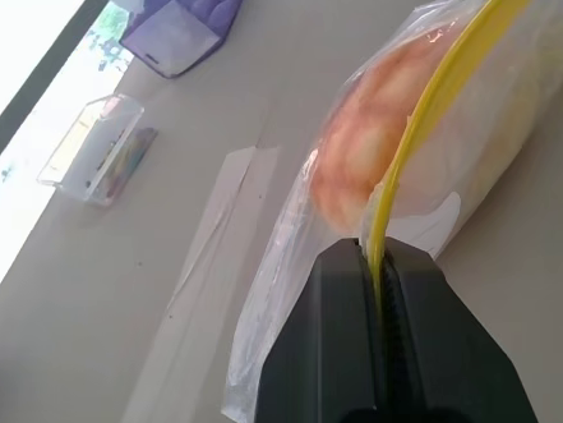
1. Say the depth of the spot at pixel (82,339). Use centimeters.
~36.0 centimeters
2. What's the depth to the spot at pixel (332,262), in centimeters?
~8.2 centimeters
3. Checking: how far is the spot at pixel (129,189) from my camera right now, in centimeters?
~45.4 centimeters
